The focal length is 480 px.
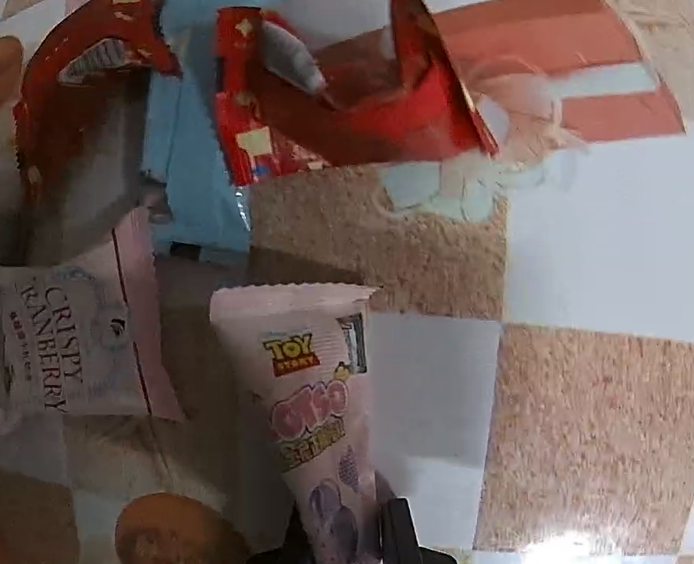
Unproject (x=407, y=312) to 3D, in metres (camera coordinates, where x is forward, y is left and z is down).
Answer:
(0.135, -0.017, 0.008)

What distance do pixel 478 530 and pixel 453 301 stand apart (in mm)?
70

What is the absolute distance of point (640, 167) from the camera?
0.125 meters

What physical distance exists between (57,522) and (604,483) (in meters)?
0.206

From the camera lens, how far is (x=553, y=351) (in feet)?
0.419

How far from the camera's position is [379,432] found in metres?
0.135

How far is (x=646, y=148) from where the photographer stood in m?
0.124

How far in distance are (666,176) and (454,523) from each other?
0.417 ft

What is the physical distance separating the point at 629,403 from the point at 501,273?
56mm

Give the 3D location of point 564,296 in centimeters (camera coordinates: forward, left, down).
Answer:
(12.8, -6.2, 0.2)

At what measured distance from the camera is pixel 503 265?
0.429ft

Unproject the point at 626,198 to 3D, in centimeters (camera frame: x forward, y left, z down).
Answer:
(12.6, -8.2, -2.9)

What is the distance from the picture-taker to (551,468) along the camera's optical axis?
0.126 meters

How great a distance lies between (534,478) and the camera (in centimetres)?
12.7

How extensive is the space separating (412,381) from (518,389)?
1.22 inches

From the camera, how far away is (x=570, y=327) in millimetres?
127

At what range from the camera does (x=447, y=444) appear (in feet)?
0.433
